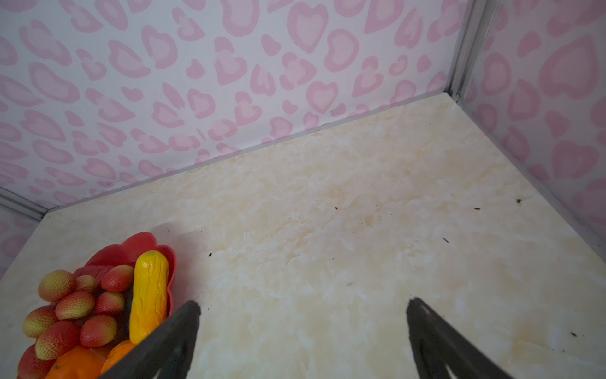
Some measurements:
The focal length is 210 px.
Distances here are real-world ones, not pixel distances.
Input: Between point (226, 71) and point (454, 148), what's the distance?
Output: ~453 mm
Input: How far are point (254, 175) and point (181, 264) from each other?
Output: ~216 mm
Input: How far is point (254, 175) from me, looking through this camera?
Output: ~477 mm
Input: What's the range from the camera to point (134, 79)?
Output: ~418 mm
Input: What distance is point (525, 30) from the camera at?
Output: ~332 mm
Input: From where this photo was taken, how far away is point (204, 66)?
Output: ~414 mm
